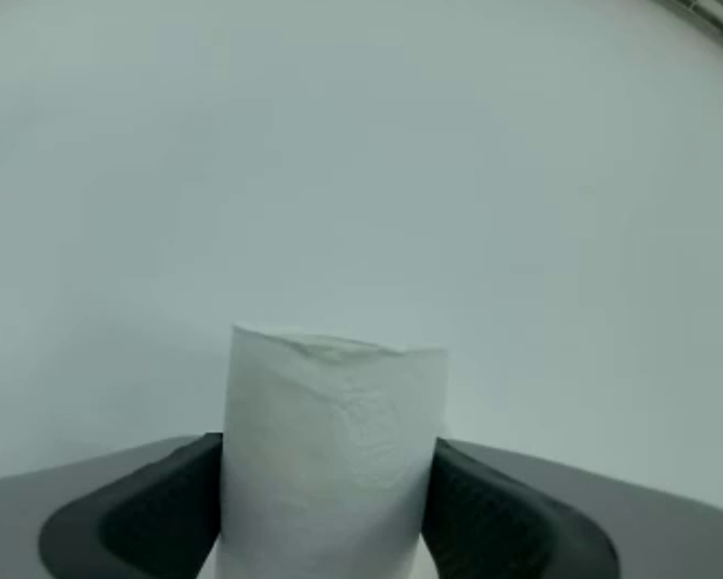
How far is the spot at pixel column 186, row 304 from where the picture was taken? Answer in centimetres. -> 22 centimetres
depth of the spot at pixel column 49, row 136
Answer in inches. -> 10 inches
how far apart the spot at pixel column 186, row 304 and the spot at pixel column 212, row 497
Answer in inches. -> 6 inches
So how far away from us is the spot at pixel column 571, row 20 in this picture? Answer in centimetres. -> 43 centimetres
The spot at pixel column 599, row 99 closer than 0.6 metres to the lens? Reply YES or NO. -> YES
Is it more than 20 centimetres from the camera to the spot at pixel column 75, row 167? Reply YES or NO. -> YES
